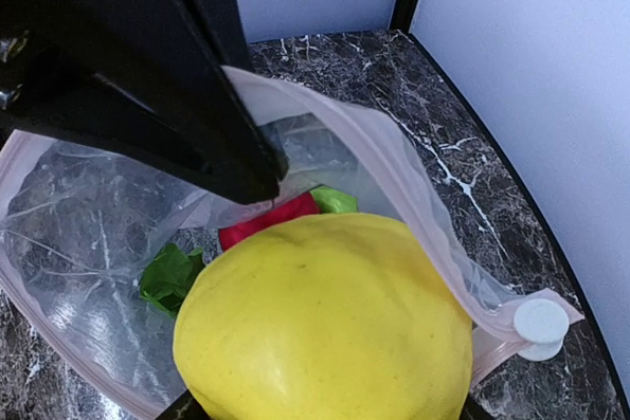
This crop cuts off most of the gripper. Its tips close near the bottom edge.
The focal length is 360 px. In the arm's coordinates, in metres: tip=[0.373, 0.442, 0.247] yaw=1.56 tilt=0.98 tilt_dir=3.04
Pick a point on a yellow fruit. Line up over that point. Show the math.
Yellow fruit: at (324, 334)
Going straight down, the gripper lands at: (326, 407)
Gap right in the picture ≈ -0.006 m
Gap up in the picture ≈ 0.012 m
Picture right, in the arm's axes = (cos(yaw), sin(yaw)) = (cos(1.56), sin(1.56)) = (0.011, 1.000)
Picture up, in the arm's axes = (-sin(yaw), cos(yaw)) = (-1.000, 0.011)
Move = gap right × picture right + gap up × picture up = -0.006 × (0.011, 1.000) + 0.012 × (-1.000, 0.011) = (-0.012, -0.006) m
Goal = tip + move = (0.373, 0.442) + (-0.012, -0.006) = (0.361, 0.436) m
Length of the move = √((-0.012)² + (-0.006)²) = 0.013 m
Lined up before the move (within 0.02 m)? 0.013 < 0.02, so yes
